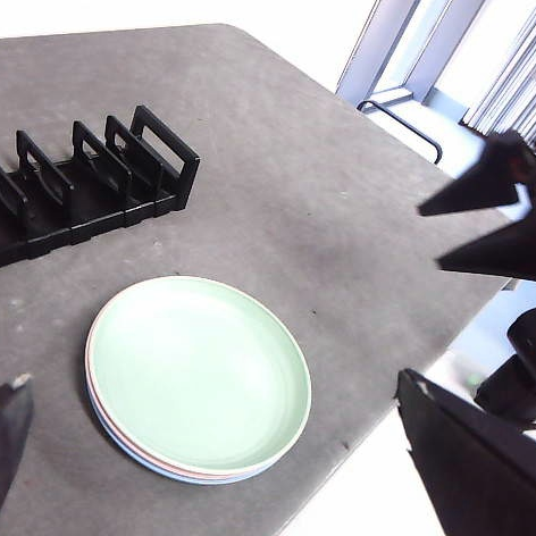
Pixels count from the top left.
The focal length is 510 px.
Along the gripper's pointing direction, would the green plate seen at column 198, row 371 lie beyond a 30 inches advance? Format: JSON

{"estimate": false}

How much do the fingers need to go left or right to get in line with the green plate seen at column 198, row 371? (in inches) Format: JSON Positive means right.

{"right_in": -0.7}

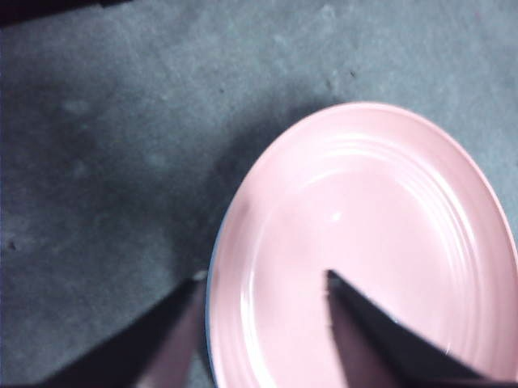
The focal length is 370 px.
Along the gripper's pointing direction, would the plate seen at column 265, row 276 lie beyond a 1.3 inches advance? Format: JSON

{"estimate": true}

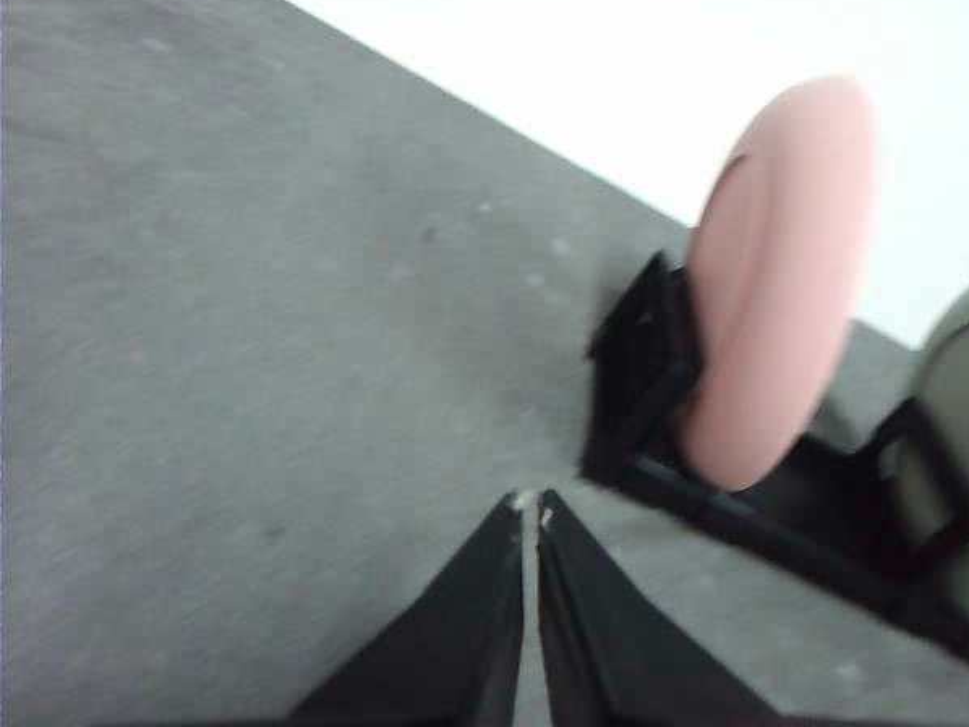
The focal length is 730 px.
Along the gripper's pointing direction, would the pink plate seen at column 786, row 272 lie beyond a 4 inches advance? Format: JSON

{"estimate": true}

